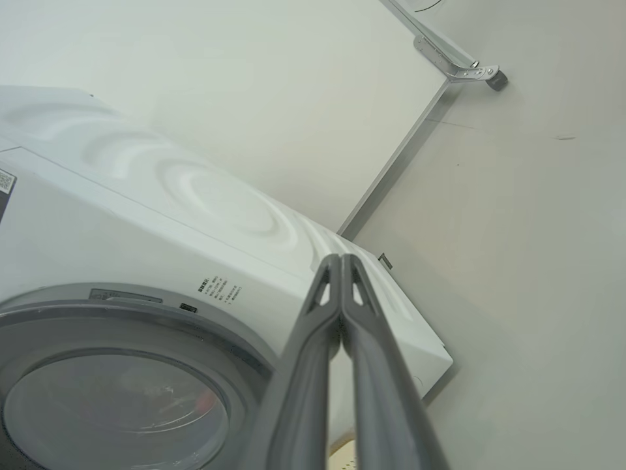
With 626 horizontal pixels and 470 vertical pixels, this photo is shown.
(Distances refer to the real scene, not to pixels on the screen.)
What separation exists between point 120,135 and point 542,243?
732mm

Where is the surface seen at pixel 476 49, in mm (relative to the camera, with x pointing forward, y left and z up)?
(1036, -519, 588)

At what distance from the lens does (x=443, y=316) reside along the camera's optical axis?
0.614 metres

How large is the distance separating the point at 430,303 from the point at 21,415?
70.3 centimetres

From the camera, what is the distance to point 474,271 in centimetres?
60.9

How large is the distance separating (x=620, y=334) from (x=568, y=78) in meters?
0.551

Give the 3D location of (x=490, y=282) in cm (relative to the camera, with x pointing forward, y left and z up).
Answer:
(56.8, -32.2, -8.6)

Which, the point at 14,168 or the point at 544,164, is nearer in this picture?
the point at 14,168

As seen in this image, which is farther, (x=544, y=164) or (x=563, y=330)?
(x=544, y=164)

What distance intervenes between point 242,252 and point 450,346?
0.411 metres

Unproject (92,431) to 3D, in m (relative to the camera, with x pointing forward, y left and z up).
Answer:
(0.502, 0.355, -0.314)

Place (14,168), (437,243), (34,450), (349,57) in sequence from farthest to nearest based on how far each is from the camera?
(349,57)
(437,243)
(34,450)
(14,168)

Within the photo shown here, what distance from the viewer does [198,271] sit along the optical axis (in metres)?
0.387

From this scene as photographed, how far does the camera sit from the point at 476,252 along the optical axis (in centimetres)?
63.0

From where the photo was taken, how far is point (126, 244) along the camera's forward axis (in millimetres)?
362

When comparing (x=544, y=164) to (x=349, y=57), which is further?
(x=349, y=57)

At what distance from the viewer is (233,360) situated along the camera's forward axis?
39.2 centimetres

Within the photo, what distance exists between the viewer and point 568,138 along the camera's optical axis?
58.0 cm

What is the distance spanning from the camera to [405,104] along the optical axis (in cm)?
93.4

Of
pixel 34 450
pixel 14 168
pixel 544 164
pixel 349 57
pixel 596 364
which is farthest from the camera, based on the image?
pixel 349 57

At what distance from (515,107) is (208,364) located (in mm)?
834

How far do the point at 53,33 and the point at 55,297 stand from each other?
700 millimetres

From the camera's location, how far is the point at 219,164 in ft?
2.959
